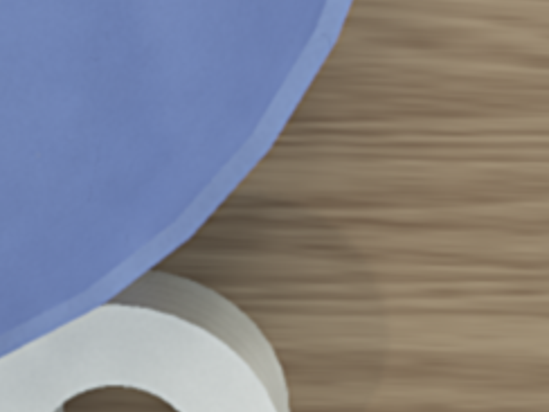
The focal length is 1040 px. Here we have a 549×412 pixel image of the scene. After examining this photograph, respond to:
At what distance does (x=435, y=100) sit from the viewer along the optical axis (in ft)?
0.669

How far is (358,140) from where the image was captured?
0.207 metres

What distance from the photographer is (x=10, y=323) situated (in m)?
0.152

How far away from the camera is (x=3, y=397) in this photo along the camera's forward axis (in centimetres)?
20.8

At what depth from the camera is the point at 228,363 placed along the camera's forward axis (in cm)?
20.3

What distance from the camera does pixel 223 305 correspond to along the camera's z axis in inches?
8.52

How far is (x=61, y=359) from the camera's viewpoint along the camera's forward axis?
205mm

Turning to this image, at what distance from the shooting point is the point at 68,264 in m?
0.161
